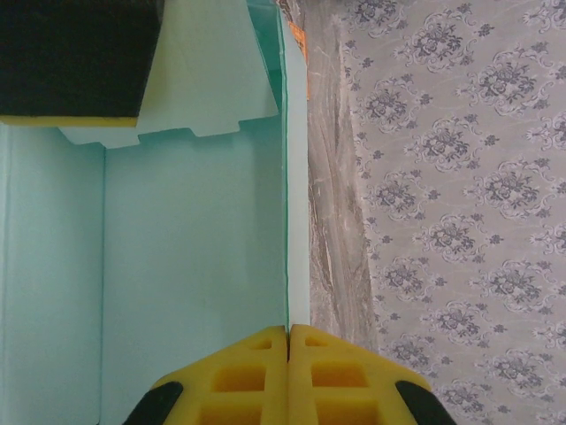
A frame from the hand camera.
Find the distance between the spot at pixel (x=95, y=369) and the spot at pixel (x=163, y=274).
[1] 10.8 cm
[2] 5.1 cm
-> 2
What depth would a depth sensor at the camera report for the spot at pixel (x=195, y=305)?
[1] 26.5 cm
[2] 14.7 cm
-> 2
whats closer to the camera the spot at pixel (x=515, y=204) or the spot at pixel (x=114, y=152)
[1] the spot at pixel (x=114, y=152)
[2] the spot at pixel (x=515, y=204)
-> 1
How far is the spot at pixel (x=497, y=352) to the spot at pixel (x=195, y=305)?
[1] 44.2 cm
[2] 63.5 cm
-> 1
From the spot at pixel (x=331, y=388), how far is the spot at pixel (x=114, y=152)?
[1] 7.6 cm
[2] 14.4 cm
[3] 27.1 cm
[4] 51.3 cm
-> 2
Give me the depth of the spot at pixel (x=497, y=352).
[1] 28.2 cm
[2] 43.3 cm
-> 2
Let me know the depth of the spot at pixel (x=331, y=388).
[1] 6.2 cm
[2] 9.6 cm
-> 1
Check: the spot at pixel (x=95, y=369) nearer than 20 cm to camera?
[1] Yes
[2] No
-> 1
